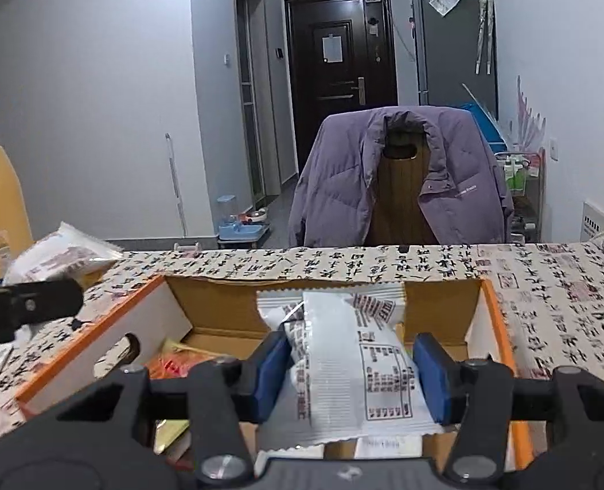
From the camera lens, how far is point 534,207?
5.961 feet

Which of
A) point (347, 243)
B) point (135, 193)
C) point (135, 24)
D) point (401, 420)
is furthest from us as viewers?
point (135, 193)

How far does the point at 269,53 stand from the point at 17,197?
3902mm

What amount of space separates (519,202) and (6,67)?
403.1 cm

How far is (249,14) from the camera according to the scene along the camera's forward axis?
3.683m

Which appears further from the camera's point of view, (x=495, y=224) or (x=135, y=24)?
(x=135, y=24)

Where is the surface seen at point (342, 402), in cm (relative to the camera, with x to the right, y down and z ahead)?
(1.1, 4.4, 11.3)

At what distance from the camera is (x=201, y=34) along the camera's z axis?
2.631m

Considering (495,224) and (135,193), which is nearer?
(495,224)

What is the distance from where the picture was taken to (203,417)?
7.2cm

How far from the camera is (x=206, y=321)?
0.444 m

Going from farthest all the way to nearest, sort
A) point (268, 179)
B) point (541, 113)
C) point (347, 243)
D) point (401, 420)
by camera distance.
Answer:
point (268, 179) > point (541, 113) > point (347, 243) > point (401, 420)

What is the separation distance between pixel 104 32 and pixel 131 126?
0.749m

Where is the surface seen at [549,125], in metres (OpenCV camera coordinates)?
(1.079, -0.532, 1.601)

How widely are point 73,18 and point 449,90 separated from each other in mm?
2880

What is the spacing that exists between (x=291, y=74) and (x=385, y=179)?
3815mm

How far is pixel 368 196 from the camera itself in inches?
45.28

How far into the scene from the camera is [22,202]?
2.009 ft

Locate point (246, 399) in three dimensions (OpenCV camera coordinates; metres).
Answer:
(-0.013, 0.035, 0.094)

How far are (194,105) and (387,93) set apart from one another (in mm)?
2495

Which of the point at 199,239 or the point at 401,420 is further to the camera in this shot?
the point at 199,239

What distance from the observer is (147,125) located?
2762 mm

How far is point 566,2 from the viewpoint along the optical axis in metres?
1.182
